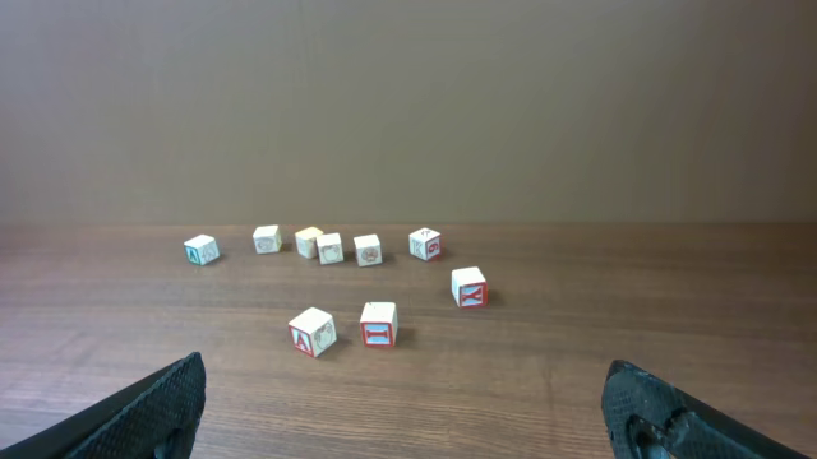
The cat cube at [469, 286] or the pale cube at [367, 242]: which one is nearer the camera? cat cube
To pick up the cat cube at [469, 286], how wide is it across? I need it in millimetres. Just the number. 35
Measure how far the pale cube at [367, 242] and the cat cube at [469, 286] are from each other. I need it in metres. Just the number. 0.155
